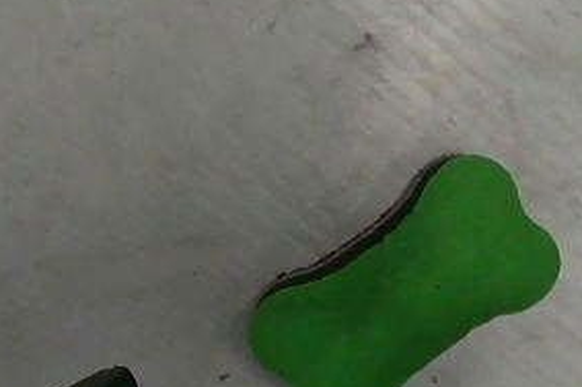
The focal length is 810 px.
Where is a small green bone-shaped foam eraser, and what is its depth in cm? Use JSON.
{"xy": [406, 293], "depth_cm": 18.7}
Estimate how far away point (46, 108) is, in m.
0.19
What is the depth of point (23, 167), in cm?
19.0
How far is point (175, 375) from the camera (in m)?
0.20
